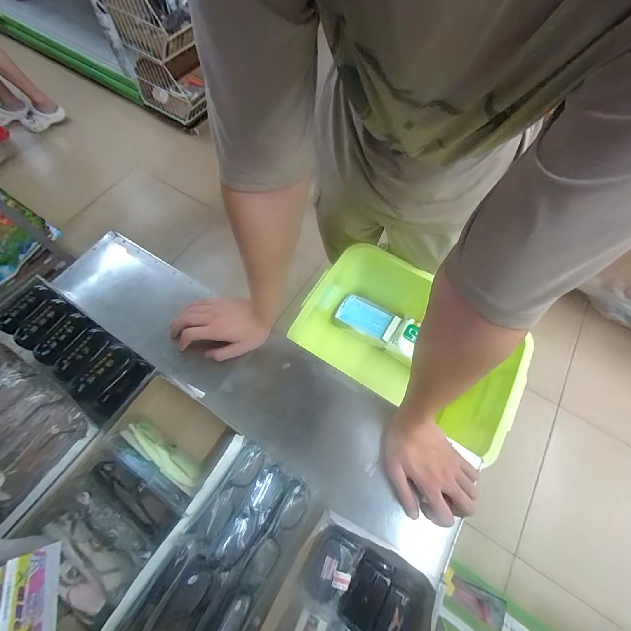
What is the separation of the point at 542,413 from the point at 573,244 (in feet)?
5.302

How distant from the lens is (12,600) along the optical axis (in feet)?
0.702

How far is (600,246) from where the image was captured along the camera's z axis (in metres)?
0.191

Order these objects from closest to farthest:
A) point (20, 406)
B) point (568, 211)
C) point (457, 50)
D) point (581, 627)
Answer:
point (568, 211) → point (457, 50) → point (20, 406) → point (581, 627)

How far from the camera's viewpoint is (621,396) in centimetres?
135.9

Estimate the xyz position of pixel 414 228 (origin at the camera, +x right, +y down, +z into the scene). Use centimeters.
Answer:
(22.0, -19.3, 66.3)

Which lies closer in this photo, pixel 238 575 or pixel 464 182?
pixel 238 575

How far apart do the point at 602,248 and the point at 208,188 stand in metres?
2.366

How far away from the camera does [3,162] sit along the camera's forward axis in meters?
1.573

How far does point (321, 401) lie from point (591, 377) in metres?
1.615

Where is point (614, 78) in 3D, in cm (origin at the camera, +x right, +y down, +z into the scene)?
(15.8, -12.5, 15.7)

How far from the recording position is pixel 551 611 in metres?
0.958

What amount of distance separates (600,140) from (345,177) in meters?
0.488

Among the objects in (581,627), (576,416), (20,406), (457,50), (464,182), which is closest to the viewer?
(457,50)

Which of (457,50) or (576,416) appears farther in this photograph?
(576,416)

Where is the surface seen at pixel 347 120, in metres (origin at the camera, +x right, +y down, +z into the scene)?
(0.056, -0.340, 0.519)

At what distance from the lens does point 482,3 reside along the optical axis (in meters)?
0.181

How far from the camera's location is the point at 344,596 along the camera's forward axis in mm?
380

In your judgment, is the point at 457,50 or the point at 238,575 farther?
the point at 238,575

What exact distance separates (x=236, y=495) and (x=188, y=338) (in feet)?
0.817

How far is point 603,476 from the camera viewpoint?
129.3 centimetres

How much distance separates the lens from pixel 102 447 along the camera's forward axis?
42.0cm

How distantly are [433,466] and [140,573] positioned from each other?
39.3cm
